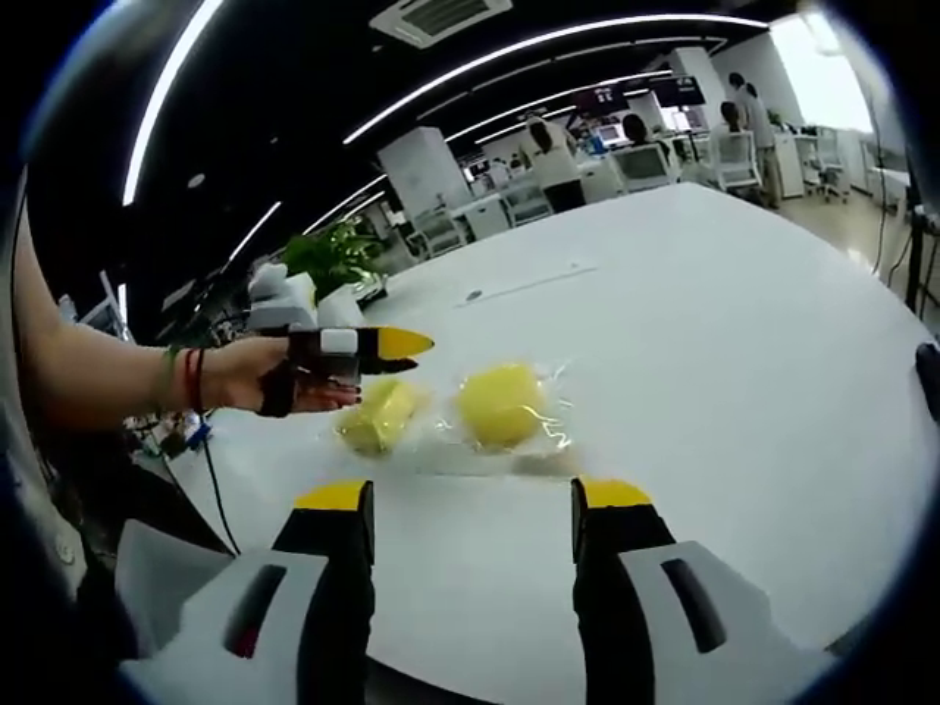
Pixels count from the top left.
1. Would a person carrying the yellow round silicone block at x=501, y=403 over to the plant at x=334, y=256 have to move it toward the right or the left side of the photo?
left
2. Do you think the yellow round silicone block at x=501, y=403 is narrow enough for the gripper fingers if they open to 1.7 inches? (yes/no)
no
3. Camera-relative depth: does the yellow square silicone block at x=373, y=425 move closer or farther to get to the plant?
farther
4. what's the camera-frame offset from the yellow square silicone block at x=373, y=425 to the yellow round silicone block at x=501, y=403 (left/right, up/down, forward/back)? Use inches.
right 5.3 inches, up 1.5 inches, back 2.4 inches
